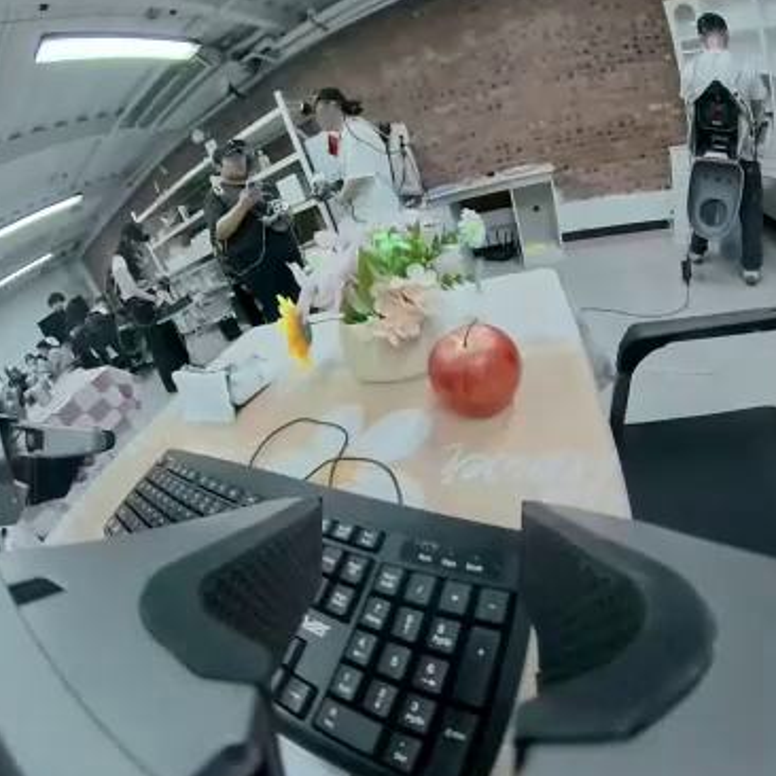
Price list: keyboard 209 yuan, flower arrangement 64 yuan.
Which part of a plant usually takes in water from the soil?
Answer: The roots usually take in water from the soil.
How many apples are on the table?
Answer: There is one apple on the table.
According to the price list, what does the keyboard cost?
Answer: The keyboard costs 209 yuan.
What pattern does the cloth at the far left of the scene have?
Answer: A checkered pattern
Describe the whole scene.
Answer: A gripper is held over a black keyboard on a table that also holds a red apple and a pot of flowers. Behind the table is a large indoor room with a brick wall, shelves and ceiling lights. Several people are standing in the background, and a black chair is at the right.
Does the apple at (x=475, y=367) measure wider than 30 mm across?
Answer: Yes
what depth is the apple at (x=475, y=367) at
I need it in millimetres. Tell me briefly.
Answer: The distance from the camera to the apple at (x=475, y=367) is 246 mm.
